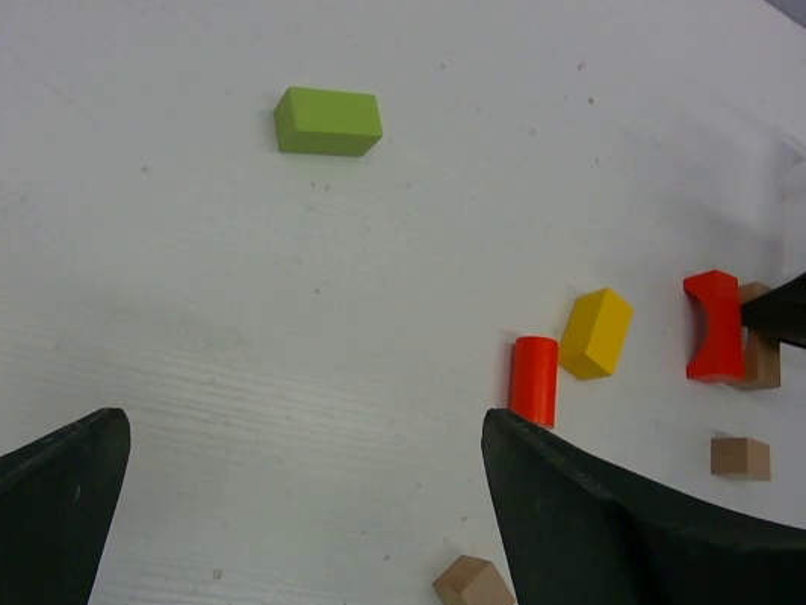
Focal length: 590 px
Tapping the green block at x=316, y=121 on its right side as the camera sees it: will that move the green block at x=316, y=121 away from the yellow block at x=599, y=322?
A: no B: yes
B
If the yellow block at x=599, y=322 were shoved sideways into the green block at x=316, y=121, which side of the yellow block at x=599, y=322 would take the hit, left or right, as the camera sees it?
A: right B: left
B
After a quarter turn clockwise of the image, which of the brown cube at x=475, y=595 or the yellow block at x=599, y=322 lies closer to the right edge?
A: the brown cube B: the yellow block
B
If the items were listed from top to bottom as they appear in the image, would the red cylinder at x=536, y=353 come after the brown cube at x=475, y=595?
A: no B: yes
A
